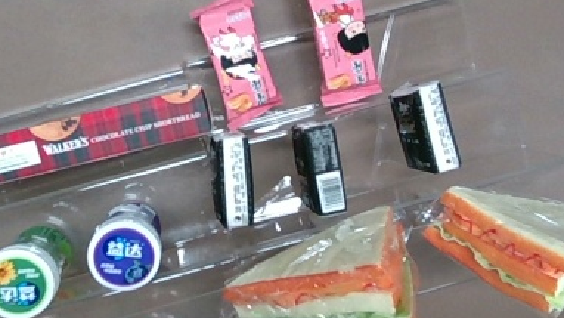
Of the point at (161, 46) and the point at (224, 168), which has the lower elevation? the point at (161, 46)
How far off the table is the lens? 0.593 metres
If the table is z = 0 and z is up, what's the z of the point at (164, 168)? 0.023 metres
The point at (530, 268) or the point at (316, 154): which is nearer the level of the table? the point at (316, 154)
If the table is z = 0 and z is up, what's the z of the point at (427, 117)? 0.143 metres
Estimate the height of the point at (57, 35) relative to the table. 0.000 metres
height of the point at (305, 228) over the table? 0.016 metres
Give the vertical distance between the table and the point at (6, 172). 0.110 metres
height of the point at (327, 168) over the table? 0.142 metres
